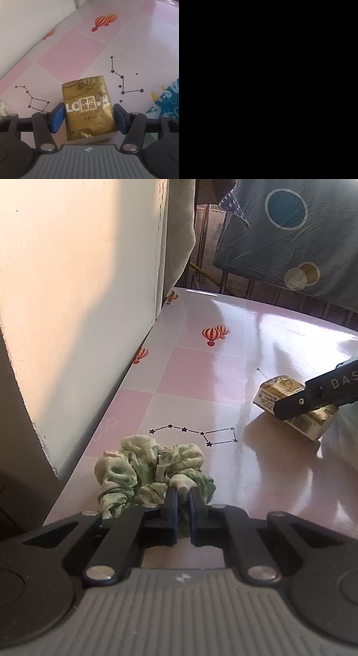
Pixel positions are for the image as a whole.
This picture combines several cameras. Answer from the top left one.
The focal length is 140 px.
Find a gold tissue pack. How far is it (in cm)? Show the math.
Position in the image: (88, 101)
Edge pixels: (66, 112), (110, 102)
Apparent span = sqrt((110 - 66)**2 + (112 - 102)**2) = 45 px
Real span ~ 4.2 cm
Distance = focal length * real span / apparent span = 140 * 4.2 / 45 = 13.1 cm
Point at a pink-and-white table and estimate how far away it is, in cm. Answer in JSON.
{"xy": [161, 34], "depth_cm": 22.5}
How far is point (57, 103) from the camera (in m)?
0.198
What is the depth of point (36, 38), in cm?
28.2
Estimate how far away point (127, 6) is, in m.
0.280
